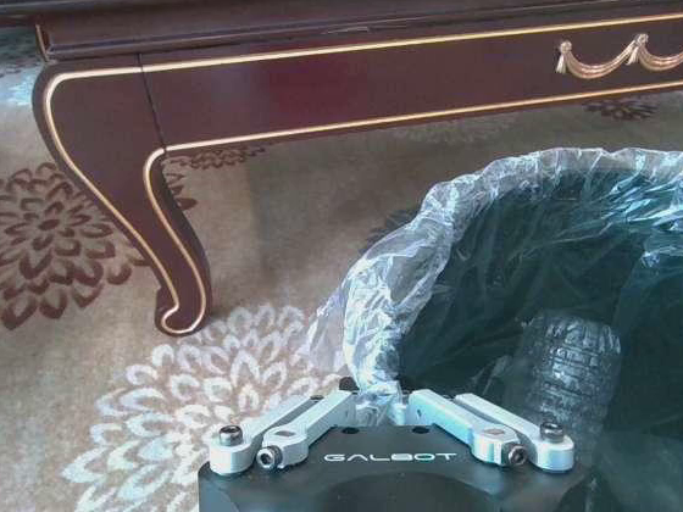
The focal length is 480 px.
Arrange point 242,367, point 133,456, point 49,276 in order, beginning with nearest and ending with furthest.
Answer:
point 133,456 < point 242,367 < point 49,276

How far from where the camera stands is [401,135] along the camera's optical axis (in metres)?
1.277

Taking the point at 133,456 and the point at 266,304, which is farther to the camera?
the point at 266,304

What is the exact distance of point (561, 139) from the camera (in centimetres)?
123.8

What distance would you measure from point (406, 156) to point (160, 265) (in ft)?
2.329

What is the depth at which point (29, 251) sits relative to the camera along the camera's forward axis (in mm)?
942

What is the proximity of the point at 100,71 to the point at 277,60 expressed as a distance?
182mm

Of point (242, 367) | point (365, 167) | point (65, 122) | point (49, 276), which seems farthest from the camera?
point (365, 167)

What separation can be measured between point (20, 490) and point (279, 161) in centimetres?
83.8

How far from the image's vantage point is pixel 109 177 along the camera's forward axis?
57.8cm

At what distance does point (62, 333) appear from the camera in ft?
2.547

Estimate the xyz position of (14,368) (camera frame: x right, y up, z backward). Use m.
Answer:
(-0.494, -0.170, -0.724)

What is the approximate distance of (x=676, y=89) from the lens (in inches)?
27.08

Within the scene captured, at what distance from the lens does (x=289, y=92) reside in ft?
1.850

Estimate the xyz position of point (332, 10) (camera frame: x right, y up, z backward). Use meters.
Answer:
(-0.009, 0.258, -0.515)

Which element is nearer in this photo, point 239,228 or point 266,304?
point 266,304

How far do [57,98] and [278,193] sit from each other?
1.934ft

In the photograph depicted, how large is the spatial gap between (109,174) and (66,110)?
0.272 ft

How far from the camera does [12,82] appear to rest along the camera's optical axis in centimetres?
165.9

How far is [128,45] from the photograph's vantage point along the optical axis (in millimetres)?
494

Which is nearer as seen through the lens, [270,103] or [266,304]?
[270,103]

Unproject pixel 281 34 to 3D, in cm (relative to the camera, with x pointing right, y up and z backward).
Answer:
(-6.3, 23.3, -51.7)

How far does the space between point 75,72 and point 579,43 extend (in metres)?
0.590
